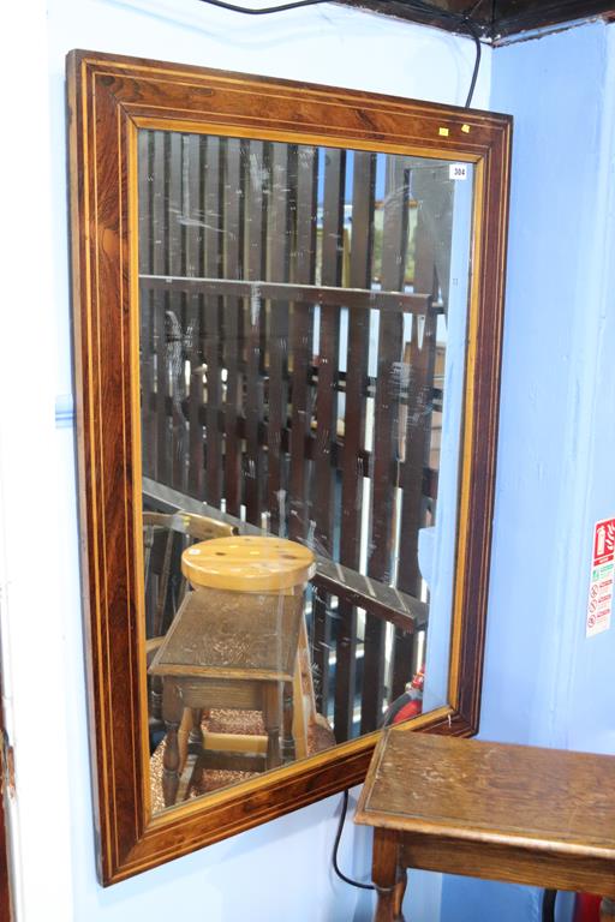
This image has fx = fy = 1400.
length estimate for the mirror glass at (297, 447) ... 85 cm
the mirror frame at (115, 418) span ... 98 cm
